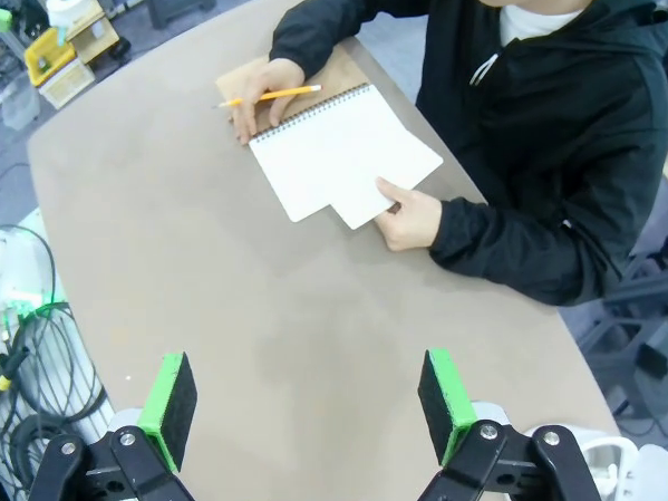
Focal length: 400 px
Compute the norm of the vector from the notebook at (326, 150) to the surface at (519, 148). Give it in inches. Reply in plain English.
Around 10.8 in.
distance camera the notebook at (326, 150)
Give it in inches. Reply in plain English.
It's about 22.0 in away.
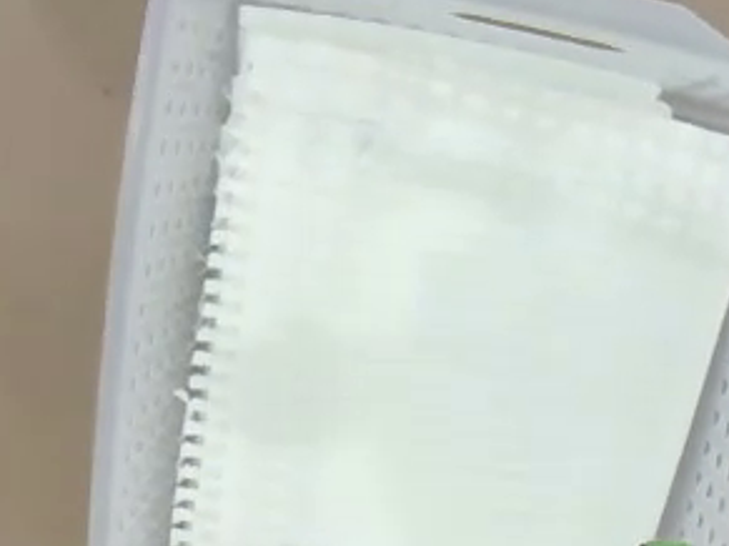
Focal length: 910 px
Compute the norm of the vector from the paper at (452, 361) to the surface at (662, 454). Give it in inches. Reply in plain English.
Around 3.4 in.
distance camera the paper at (452, 361)
Give it in inches. Reply in plain English.
It's about 12.5 in away.
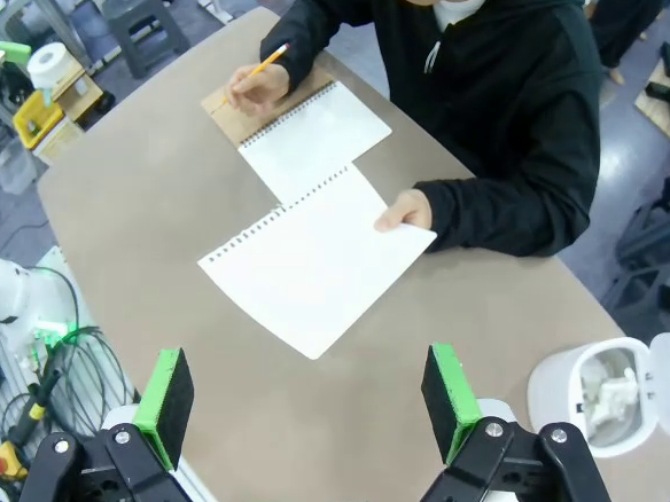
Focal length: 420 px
Compute the norm of the vector from the surface at (352, 0) to the surface at (565, 391). Give it in inches. Reply in plain English.
Around 27.2 in.
distance camera the surface at (25, 457)
Give it in inches. Reply in plain English.
It's about 24.9 in away.
